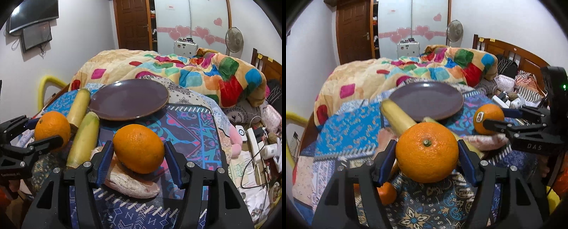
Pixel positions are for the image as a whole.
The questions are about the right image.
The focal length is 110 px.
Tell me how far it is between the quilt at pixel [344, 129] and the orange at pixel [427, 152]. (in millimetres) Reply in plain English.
approx 236 mm
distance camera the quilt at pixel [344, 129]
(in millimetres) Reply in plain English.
Its depth is about 206 mm.
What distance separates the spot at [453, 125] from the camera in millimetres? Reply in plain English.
The spot at [453, 125] sits about 221 mm away.
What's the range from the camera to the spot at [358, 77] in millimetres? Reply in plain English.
Estimated at 493 mm.
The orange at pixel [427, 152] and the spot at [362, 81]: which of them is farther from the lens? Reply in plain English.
That's the spot at [362, 81].
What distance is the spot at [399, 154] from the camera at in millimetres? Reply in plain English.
Maybe 91 mm.
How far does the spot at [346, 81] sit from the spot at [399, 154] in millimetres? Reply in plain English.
approx 594 mm
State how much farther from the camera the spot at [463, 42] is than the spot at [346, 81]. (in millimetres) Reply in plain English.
The spot at [463, 42] sits 1117 mm further back.
